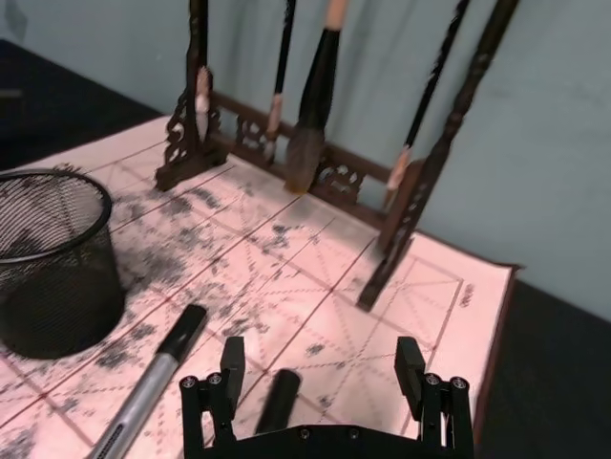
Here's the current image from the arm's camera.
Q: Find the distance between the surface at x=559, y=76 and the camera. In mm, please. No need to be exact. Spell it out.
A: Three hundred five millimetres
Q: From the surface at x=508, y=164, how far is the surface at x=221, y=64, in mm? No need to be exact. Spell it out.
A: Three hundred forty-four millimetres
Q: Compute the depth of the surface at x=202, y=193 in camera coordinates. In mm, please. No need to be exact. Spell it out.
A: Four hundred eight millimetres
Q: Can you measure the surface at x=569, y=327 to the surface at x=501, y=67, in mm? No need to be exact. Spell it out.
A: Two hundred forty millimetres
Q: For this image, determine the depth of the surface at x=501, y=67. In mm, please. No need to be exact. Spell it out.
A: Three hundred twenty-one millimetres
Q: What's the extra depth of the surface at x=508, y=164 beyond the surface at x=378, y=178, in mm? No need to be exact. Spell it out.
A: Forty-nine millimetres
